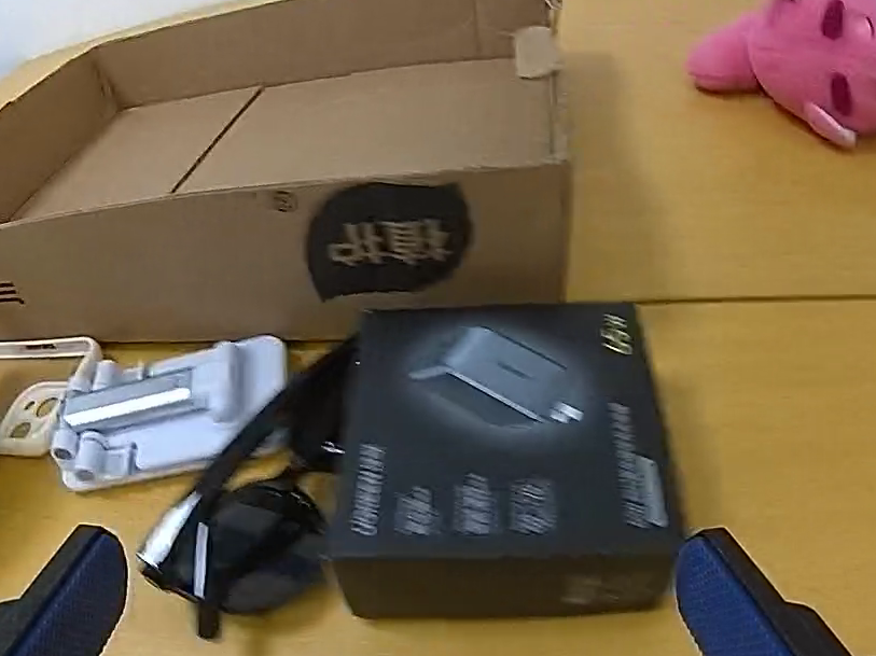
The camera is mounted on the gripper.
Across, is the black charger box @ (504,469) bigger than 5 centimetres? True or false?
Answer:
true
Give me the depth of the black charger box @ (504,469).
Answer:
The camera is 18.4 centimetres from the black charger box @ (504,469).
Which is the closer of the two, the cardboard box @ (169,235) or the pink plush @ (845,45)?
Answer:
Going with the cardboard box.
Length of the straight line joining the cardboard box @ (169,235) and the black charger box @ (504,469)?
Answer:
The distance is about 17.1 centimetres.
